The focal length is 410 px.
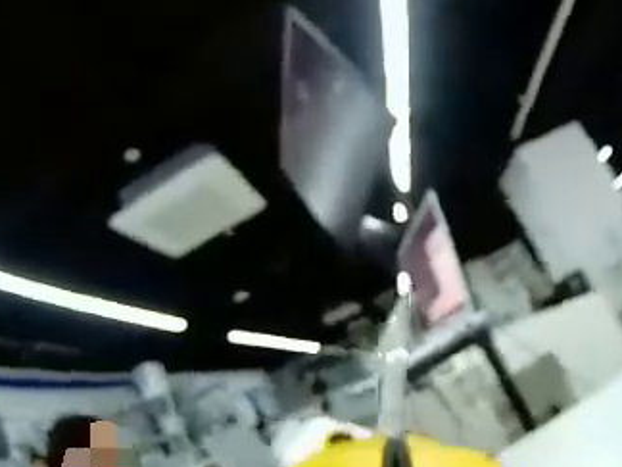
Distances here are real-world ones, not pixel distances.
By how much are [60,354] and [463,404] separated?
4.912 meters

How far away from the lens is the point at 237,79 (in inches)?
94.63

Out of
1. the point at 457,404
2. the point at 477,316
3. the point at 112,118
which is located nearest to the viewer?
the point at 477,316

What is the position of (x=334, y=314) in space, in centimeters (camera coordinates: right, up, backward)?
(33.7, -118.0, -591.6)

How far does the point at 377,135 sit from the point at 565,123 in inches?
180.74

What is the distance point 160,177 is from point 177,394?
3.430 meters

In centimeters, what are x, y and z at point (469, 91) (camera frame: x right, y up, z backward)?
(134.1, 128.7, -325.9)

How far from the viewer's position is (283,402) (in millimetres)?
5490

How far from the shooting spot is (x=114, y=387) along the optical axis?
4.964 metres

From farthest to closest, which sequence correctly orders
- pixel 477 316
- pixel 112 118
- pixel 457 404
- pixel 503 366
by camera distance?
1. pixel 112 118
2. pixel 457 404
3. pixel 503 366
4. pixel 477 316

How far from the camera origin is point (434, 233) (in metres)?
0.757

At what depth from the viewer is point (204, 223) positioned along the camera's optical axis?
3247mm

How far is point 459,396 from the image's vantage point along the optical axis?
1533 mm

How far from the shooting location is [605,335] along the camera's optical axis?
1.589 metres

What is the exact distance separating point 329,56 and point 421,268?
493 mm

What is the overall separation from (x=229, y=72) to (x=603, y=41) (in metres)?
3.431

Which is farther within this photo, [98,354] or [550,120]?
[98,354]

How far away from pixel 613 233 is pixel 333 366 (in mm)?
4067

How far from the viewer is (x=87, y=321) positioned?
4.051 metres

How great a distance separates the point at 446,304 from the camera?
2.477ft

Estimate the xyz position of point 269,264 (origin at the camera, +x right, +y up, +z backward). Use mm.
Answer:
(-467, -336, -4558)

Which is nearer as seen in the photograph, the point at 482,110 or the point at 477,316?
the point at 477,316
